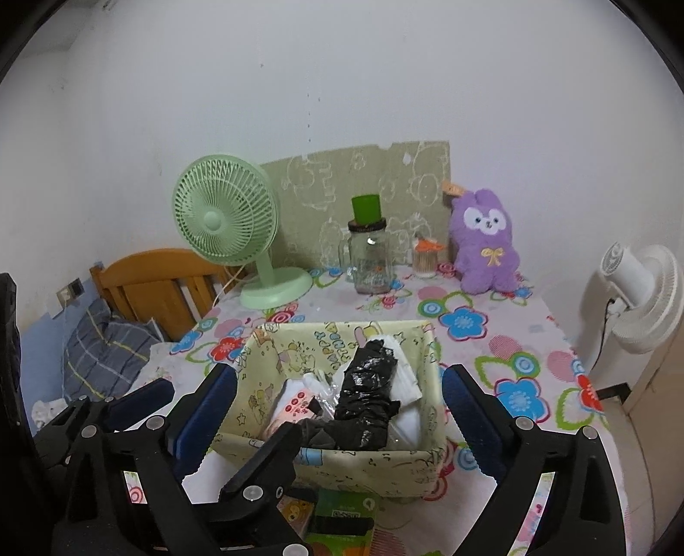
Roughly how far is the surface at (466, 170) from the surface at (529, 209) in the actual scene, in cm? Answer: The distance is about 18.4 cm.
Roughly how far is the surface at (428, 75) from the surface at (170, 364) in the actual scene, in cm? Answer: The distance is about 76.8 cm.
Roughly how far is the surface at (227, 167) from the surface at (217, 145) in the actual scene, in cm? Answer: The distance is about 28.6 cm.
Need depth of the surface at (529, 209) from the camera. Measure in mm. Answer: The surface at (529, 209) sits about 496 mm away.
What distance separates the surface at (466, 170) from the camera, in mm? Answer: Looks like 499 mm.
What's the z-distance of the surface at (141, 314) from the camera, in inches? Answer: Somewhere near 35.7 in.
